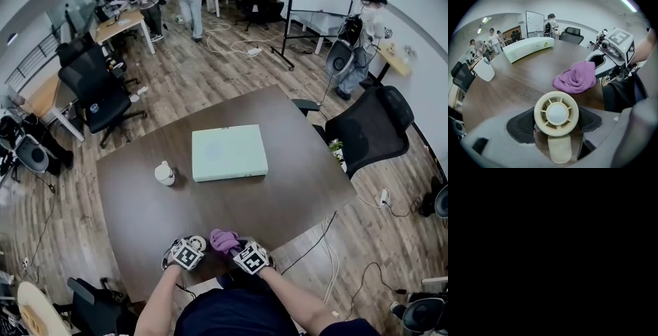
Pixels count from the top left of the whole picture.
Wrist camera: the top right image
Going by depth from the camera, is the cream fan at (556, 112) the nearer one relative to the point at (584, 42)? Yes.
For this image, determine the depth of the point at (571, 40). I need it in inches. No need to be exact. 32 in.
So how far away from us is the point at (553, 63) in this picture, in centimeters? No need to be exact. 20 cm.
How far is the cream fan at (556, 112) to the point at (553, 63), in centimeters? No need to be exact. 18 cm.
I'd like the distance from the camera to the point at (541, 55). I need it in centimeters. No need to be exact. 24 cm.
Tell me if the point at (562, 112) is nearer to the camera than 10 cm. Yes.
